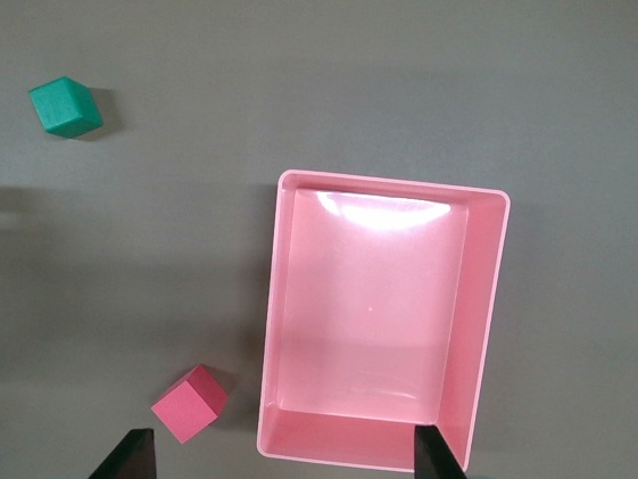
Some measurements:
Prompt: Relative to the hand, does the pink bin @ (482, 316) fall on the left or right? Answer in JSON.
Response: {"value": "right"}

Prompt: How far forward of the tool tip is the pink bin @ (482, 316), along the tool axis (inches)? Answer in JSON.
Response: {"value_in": 12.5}

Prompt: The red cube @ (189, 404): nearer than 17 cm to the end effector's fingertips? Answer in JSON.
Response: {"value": false}

